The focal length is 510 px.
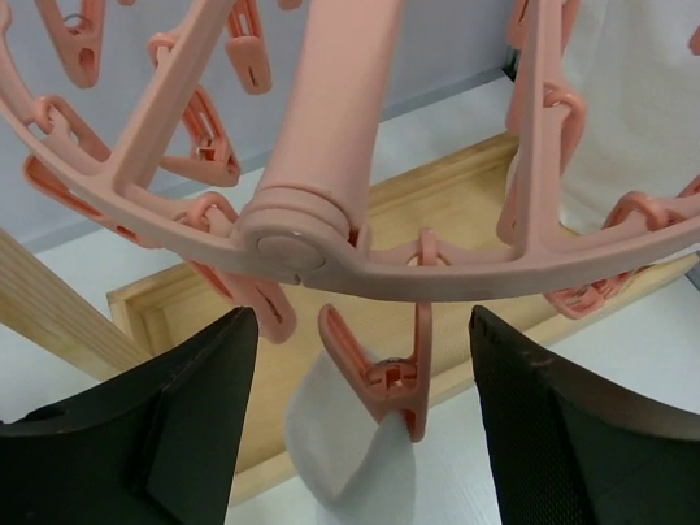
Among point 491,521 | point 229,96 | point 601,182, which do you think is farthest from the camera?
point 229,96

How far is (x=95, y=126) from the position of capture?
0.537 m

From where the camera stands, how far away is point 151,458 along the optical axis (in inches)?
3.18

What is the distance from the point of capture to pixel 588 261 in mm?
117

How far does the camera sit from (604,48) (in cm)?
41.9

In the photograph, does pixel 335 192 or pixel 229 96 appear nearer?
pixel 335 192

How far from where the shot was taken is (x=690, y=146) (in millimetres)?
418

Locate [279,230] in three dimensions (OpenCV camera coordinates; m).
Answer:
(-0.015, -0.007, 0.107)

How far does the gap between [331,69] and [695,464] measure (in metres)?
0.106

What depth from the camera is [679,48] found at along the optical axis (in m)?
0.367

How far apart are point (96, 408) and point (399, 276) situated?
68 millimetres

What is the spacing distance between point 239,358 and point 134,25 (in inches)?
17.72

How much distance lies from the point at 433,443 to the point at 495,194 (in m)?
0.303

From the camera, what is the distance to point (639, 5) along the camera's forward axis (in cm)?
37.1

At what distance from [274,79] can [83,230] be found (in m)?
0.298

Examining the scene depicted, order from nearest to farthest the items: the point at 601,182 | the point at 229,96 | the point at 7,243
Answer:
the point at 7,243 < the point at 601,182 < the point at 229,96

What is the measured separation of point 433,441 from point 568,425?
1.452ft

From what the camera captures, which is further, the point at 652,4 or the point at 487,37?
the point at 487,37

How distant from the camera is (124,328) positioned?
1.635 feet

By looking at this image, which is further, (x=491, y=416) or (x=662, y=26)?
(x=662, y=26)

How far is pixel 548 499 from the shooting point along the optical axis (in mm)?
83

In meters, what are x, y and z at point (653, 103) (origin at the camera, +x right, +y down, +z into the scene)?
(0.253, -0.133, 0.414)

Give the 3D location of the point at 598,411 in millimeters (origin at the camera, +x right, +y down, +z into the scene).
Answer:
(37, 22, 75)
